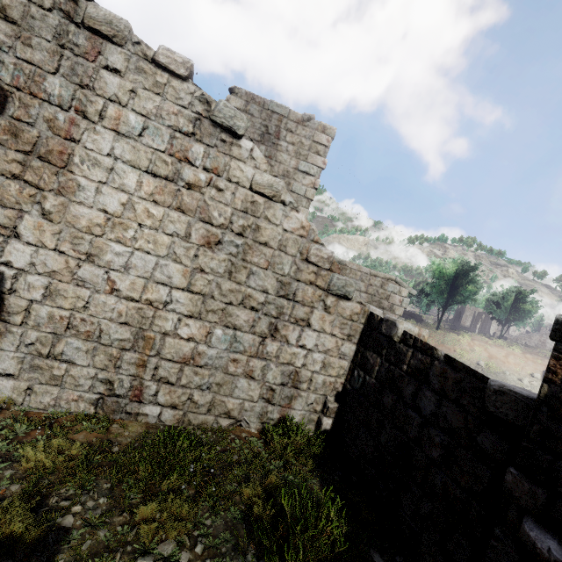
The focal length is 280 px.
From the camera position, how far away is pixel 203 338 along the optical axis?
19.0 ft

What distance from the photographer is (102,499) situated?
374cm

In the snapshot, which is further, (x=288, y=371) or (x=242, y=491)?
(x=288, y=371)

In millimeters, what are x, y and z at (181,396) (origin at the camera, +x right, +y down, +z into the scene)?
(-2045, 2369, 5766)

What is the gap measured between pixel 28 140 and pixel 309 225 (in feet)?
17.2

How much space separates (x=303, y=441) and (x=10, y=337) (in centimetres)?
573

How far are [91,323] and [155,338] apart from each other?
1145mm

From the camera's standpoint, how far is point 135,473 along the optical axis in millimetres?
4328

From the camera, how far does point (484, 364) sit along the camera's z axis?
38281 millimetres

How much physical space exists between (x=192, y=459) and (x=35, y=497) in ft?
6.79

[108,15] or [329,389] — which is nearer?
[108,15]

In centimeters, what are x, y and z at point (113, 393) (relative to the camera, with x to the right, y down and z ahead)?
(-323, 218, 543)

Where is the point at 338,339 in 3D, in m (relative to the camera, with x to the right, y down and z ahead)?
(1.38, 1.40, 6.75)

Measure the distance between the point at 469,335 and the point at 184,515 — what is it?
1918 inches

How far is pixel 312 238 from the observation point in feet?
20.7

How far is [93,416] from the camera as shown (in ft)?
17.4

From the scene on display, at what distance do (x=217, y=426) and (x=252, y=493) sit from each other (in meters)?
1.97

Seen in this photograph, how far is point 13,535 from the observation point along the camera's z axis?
2.95 m

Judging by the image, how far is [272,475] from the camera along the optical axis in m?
5.01

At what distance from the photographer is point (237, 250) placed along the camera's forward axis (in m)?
5.85

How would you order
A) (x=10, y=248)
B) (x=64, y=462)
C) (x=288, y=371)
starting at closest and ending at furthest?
1. (x=64, y=462)
2. (x=10, y=248)
3. (x=288, y=371)

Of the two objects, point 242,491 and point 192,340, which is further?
point 192,340

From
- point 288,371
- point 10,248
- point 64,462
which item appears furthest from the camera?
point 288,371
